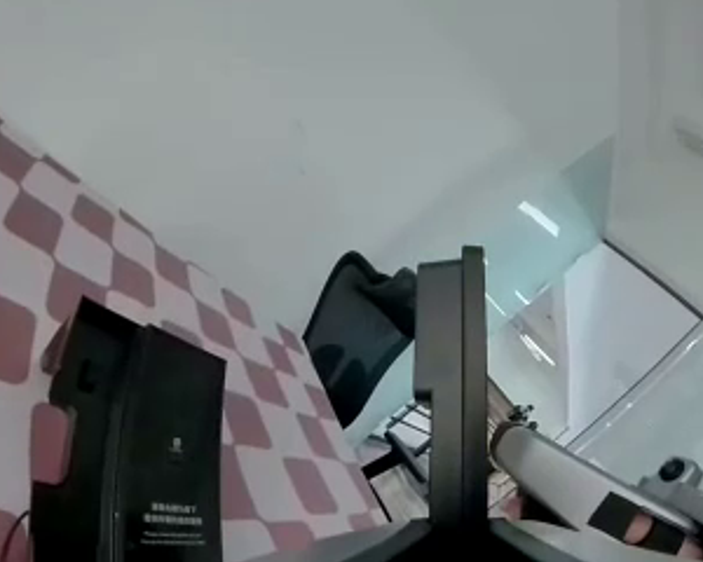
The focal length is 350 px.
Question: camera to point (570, 183) distance pls
(a) 157.2 centimeters
(b) 316.9 centimeters
(c) 638.9 centimeters
Answer: (a) 157.2 centimeters

Question: In this picture, how far from the camera is point (582, 38)?
(a) 231.2 centimeters
(b) 471.2 centimeters
(c) 113.5 centimeters
(d) 55.7 centimeters
Answer: (c) 113.5 centimeters

Question: What's the z-distance of point (579, 504) from the camera?
(a) 5.6 centimeters
(b) 11.6 centimeters
(c) 2.7 centimeters
Answer: (b) 11.6 centimeters

Question: How far away does point (261, 441) sit from the point where this was shot?
(a) 5.4 centimeters
(b) 20.7 centimeters
(c) 10.5 centimeters
(d) 40.6 centimeters
Answer: (d) 40.6 centimeters

Question: How far would I have to move to get from point (570, 183) to point (261, 441) in a straight line?
(a) 181.4 centimeters
(b) 308.4 centimeters
(c) 524.4 centimeters
Answer: (a) 181.4 centimeters

Question: Point (165, 357) vs point (359, 340): is the first one farther from the camera?
(a) No
(b) Yes
Answer: (a) No

Question: how far away is point (460, 158) from point (165, 357)
(a) 132.2 centimeters
(b) 73.4 centimeters
(c) 238.1 centimeters
Answer: (a) 132.2 centimeters

